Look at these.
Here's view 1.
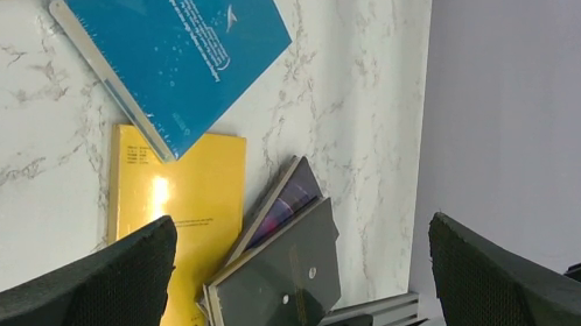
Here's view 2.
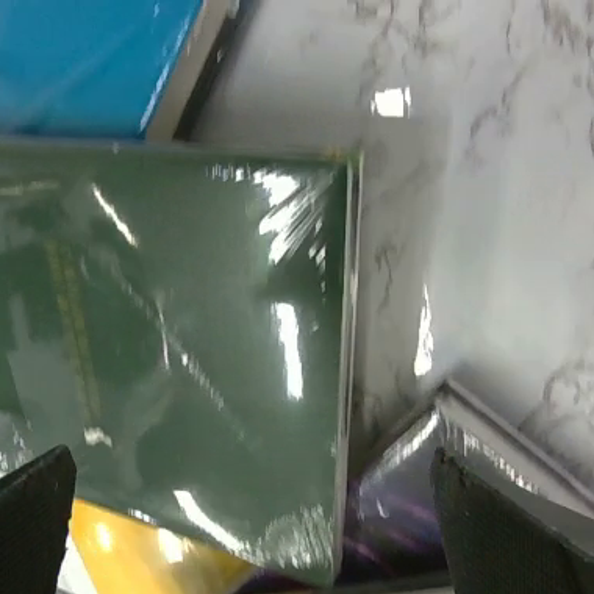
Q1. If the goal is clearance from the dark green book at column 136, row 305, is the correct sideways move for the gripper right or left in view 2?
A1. right

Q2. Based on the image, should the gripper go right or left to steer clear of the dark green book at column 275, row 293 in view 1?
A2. right

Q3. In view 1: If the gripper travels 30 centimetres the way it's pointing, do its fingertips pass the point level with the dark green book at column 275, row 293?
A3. Yes

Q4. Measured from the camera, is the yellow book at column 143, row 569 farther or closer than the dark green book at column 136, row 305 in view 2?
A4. farther

